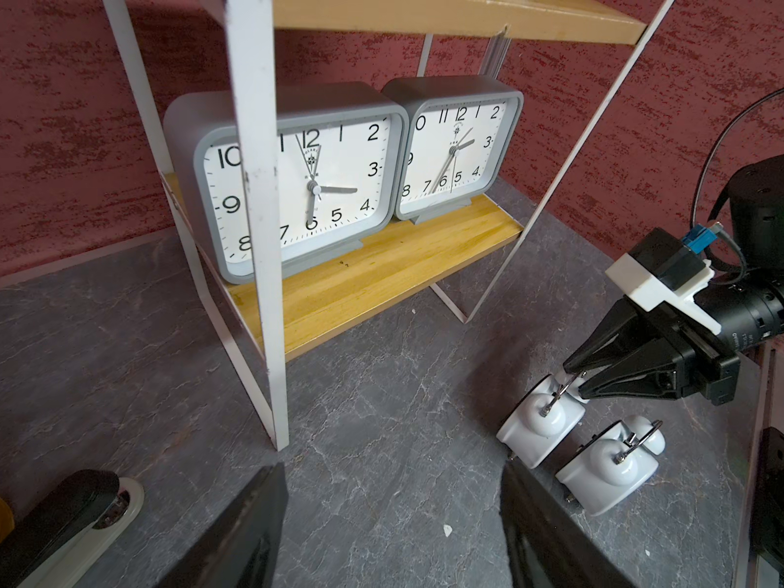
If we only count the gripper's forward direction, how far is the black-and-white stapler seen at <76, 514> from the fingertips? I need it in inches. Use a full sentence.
The approach depth from the fingertips to the black-and-white stapler seen at <76, 514> is about 2.7 inches.
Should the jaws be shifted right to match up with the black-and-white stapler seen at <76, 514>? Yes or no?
No.
